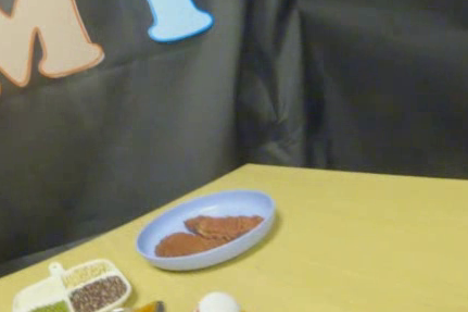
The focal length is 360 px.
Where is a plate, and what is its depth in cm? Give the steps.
Pixel: (230, 202)
Edge pixels: (140, 253), (274, 208)
Size in the image = √((274 - 140)² + (253 - 208)²) = 141 px
Physical size ≈ 20.1 cm
Distance = focal length × physical size / size in the image = 360 × 20.1 / 141 = 51.3 cm
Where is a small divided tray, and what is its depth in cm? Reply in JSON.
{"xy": [66, 289], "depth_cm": 42.4}
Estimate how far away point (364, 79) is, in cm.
91.3
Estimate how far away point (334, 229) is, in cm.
39.7
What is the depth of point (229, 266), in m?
0.407
